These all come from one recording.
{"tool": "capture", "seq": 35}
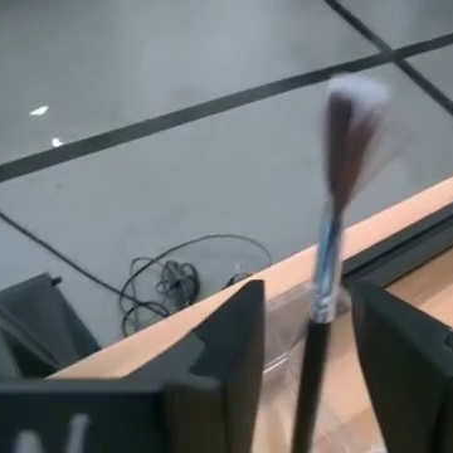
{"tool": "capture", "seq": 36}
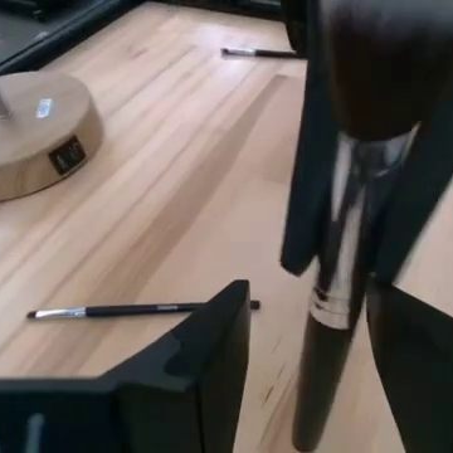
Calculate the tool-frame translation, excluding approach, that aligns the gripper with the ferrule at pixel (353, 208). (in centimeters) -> Right 0.5 cm / up 3.3 cm.
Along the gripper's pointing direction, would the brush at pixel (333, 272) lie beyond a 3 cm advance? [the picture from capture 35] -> No.
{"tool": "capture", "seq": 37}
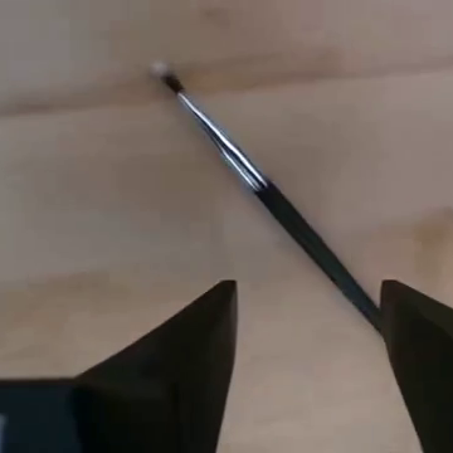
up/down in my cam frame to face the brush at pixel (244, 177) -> Up.
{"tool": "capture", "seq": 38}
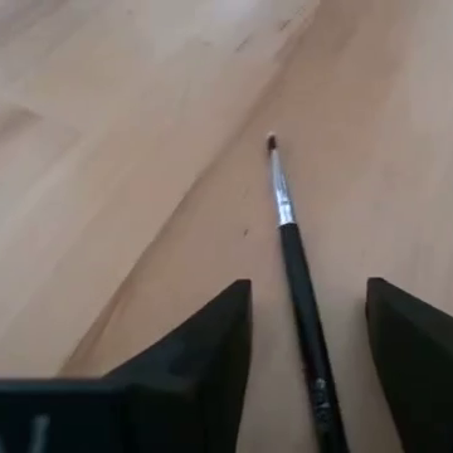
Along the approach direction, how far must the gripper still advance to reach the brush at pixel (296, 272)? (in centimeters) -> 0.7 cm.
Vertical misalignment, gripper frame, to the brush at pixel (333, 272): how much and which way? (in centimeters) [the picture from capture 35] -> Up 0.3 cm.
